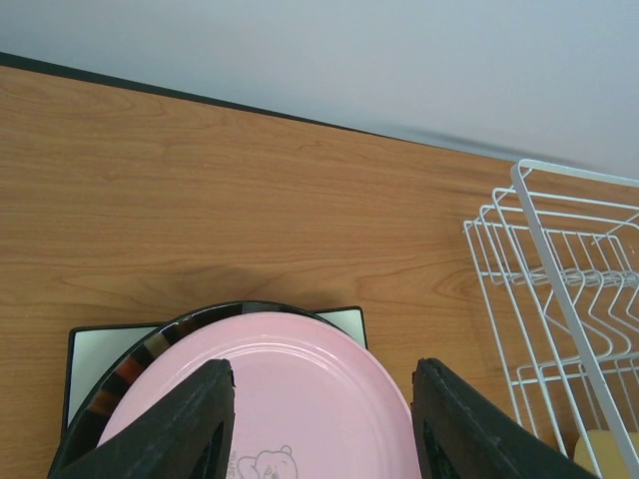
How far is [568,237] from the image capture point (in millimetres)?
532

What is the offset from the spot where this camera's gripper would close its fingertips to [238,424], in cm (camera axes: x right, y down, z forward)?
(-5.1, 8.2, 15.2)

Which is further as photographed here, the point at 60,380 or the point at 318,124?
the point at 318,124

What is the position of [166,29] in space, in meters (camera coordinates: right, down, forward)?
(-0.137, -0.193, 0.353)

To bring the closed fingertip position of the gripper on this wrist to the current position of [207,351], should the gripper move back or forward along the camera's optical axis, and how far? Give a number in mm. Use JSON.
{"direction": "forward", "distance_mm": 152}

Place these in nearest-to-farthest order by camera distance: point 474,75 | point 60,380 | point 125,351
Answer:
1. point 125,351
2. point 60,380
3. point 474,75

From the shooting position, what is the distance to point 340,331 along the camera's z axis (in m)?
0.275

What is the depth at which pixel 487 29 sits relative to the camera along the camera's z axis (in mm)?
374

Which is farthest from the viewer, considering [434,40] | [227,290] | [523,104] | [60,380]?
[523,104]

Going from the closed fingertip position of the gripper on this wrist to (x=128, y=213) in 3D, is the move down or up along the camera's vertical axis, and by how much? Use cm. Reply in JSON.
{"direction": "up", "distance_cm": 5.8}

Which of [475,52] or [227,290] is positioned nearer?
[227,290]

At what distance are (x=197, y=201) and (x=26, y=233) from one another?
0.129m

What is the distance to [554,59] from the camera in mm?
412

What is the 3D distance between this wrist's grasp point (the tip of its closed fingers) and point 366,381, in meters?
0.196

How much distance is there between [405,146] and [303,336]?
311 mm

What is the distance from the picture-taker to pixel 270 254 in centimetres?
35.3

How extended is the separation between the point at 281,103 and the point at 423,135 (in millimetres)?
195

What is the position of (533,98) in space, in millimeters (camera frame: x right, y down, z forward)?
(260, -170, 463)

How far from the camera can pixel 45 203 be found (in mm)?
301

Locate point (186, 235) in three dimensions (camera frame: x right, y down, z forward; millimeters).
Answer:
(-111, -5, 332)

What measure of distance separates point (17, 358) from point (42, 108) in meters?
0.214

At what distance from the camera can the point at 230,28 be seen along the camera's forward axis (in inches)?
14.07

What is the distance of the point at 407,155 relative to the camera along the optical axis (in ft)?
1.585

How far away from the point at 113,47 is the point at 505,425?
43.4cm

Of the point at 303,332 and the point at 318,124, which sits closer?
the point at 303,332

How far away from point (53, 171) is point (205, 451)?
12.52 inches

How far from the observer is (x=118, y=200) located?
324mm
